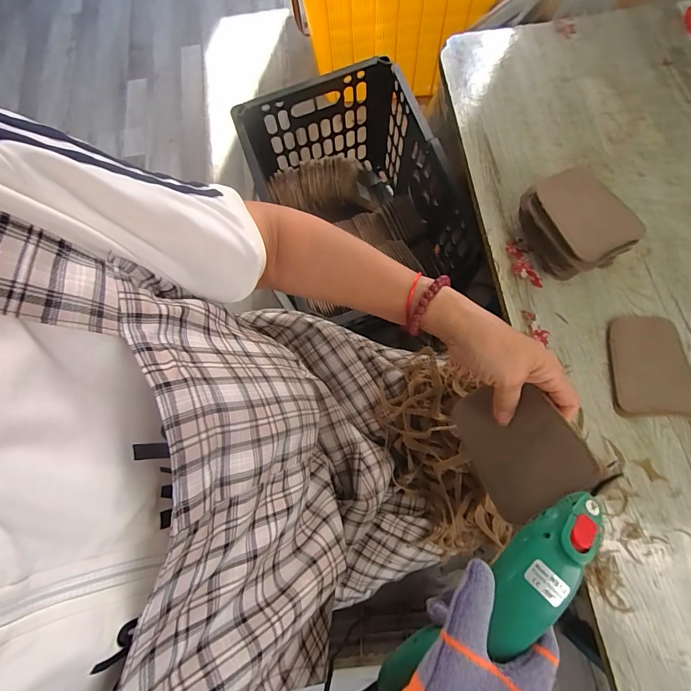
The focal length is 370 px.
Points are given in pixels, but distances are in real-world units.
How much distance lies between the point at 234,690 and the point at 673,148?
2.615 ft

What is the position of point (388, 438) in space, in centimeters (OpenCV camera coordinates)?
(5.4, 11.7, 46.9)

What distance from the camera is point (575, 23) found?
0.61 meters

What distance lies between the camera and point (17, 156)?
0.15 metres

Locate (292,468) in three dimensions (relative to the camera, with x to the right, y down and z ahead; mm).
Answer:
(-38, 89, 268)

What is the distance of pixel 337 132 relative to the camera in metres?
0.85

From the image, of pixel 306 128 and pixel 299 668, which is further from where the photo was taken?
pixel 306 128

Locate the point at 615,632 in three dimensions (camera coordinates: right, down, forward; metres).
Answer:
(0.277, 0.294, 0.380)

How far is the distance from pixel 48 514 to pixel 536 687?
0.926ft

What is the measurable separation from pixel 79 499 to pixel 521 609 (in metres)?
0.26

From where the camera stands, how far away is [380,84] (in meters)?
0.76

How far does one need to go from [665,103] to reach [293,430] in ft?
2.42

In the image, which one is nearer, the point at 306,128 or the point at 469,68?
the point at 469,68

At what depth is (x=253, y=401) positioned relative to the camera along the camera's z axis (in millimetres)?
230

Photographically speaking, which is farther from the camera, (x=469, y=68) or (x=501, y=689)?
(x=469, y=68)

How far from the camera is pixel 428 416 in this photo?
425mm

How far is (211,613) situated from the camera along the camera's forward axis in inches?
7.96

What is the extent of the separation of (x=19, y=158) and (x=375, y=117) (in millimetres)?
839

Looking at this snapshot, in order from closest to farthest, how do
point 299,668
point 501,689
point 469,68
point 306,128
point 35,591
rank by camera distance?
point 35,591, point 501,689, point 299,668, point 469,68, point 306,128

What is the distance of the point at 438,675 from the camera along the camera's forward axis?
226 mm

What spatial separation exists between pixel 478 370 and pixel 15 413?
28.8 centimetres

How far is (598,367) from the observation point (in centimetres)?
45.2

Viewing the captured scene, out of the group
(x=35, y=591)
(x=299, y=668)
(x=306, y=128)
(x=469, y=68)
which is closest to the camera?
(x=35, y=591)
